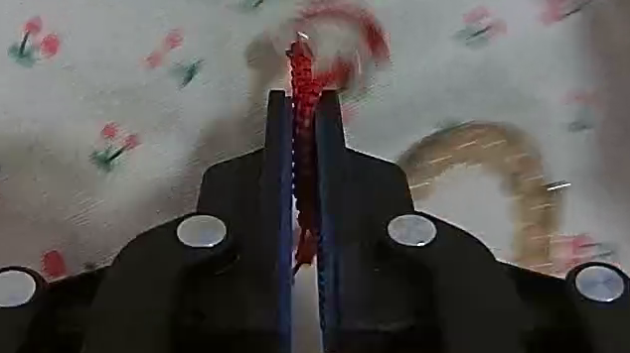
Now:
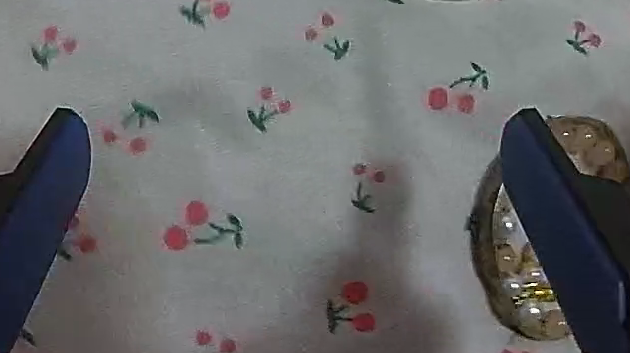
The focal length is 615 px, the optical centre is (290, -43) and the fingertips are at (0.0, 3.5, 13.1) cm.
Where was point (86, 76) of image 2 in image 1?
out of view
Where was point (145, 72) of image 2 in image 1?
out of view
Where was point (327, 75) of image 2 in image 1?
[176, 104]
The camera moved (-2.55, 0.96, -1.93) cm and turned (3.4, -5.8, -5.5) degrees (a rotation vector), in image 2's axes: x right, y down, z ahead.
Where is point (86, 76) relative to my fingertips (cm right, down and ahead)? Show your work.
Match in image 1: out of view, so can't triangulate
Depth ≈ 14.4 cm
Right of the camera ≈ -5.0 cm
Down from the camera ≈ 3.0 cm
From the fingertips = (right, down, depth) − fingertips = (-5.0, 3.0, 14.4) − (0.0, 3.5, 13.1) = (-5.0, -0.5, 1.3) cm
Would the fingertips close on that exact spot? maybe
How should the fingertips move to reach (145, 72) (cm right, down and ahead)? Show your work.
Match in image 1: out of view, so can't triangulate
Depth ≈ 14.7 cm
Right of the camera ≈ -3.6 cm
Down from the camera ≈ 2.9 cm
From the fingertips = (right, down, depth) − fingertips = (-3.6, 2.9, 14.7) − (0.0, 3.5, 13.1) = (-3.6, -0.6, 1.6) cm
Would the fingertips close on that exact spot? no
